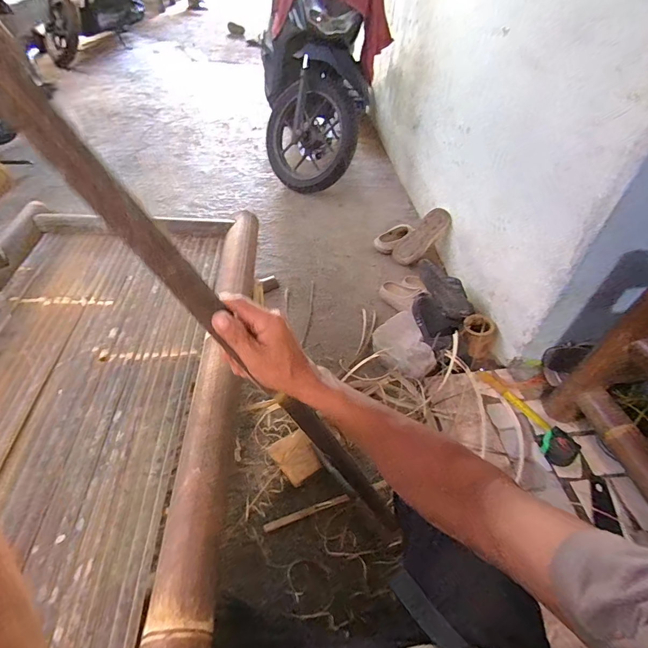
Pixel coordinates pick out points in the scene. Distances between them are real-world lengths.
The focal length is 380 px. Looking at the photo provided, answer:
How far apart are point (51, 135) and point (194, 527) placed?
1.506ft

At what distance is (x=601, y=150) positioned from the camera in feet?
2.35

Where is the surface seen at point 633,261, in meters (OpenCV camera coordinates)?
(0.666, -0.135, 0.828)

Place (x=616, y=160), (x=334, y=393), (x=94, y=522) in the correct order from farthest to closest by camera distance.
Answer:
(x=616, y=160), (x=94, y=522), (x=334, y=393)

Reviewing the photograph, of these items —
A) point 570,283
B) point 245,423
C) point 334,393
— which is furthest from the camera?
point 245,423

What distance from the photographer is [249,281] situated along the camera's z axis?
86.5cm

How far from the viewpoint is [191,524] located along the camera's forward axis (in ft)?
1.65

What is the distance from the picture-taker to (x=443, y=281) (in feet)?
4.06

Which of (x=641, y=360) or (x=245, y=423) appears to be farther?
(x=245, y=423)

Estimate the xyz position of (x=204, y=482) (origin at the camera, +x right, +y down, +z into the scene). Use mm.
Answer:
(-170, 226, 546)

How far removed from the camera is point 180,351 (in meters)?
0.71

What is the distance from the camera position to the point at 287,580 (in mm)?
760

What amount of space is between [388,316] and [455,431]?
1.448ft

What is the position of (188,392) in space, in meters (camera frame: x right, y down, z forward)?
(-0.230, 0.116, 0.653)

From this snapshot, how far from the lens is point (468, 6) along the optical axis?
3.966 feet

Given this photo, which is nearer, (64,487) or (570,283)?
(64,487)

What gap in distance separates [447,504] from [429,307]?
786 mm

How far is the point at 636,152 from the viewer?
2.176 feet

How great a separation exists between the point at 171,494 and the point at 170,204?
1426mm

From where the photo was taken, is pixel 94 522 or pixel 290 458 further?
pixel 290 458

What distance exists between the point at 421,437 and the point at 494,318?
84.2cm

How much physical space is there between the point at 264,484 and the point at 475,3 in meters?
1.50

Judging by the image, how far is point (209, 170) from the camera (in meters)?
1.86
